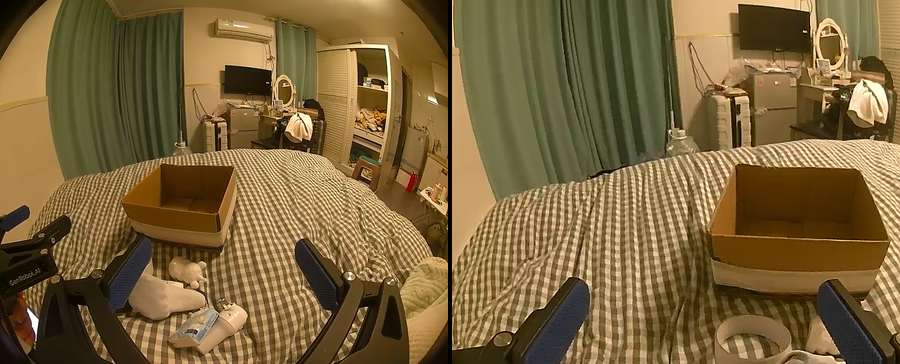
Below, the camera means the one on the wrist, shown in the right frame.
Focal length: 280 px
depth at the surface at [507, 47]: 1050 mm.
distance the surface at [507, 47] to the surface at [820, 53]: 2601 mm.
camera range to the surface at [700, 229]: 485 mm.
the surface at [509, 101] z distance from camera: 1073 mm.
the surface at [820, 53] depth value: 2257 mm.
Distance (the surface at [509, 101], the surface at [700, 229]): 1106 mm.
